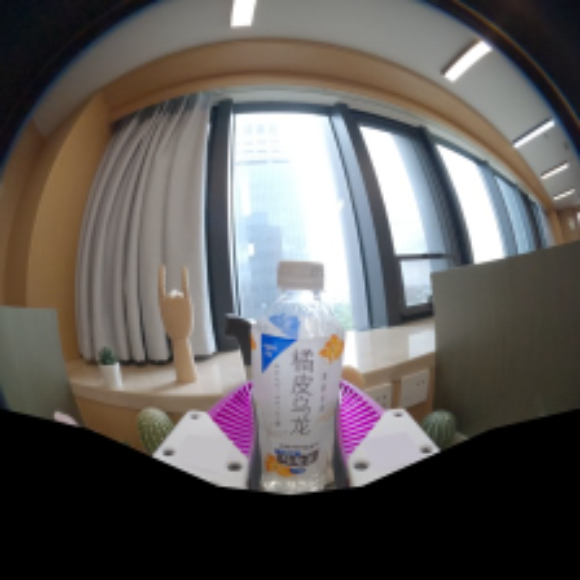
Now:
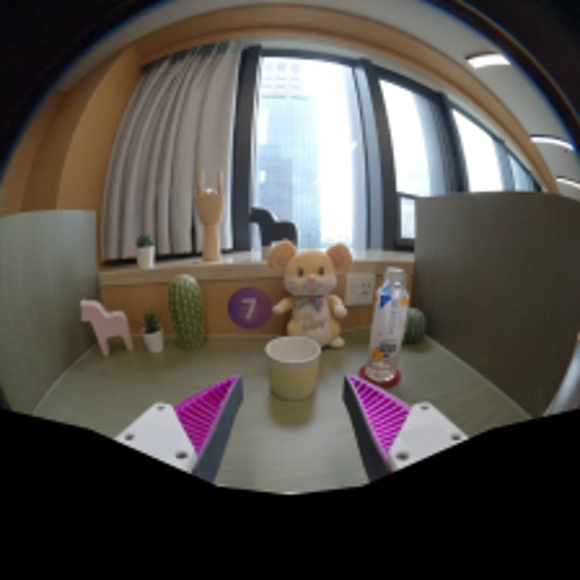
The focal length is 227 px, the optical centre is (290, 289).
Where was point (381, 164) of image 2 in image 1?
[375, 225]
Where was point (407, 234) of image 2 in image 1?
[413, 301]
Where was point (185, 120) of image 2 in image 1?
[150, 195]
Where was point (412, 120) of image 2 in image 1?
[399, 164]
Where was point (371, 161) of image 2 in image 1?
[363, 223]
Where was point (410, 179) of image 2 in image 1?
[407, 235]
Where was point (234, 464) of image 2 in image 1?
out of view
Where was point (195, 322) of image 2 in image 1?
hidden
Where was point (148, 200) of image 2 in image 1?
[116, 295]
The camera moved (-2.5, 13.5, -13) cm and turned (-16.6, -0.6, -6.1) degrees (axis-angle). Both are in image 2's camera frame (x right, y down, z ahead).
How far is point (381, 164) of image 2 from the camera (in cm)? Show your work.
Same point in image 1: (375, 225)
Lens distortion: too large to triangulate
Depth by eye ≈ 103.3 cm
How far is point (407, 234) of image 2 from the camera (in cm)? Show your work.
Same point in image 1: (413, 301)
Lens distortion: too large to triangulate
Depth by eye ≈ 117.9 cm
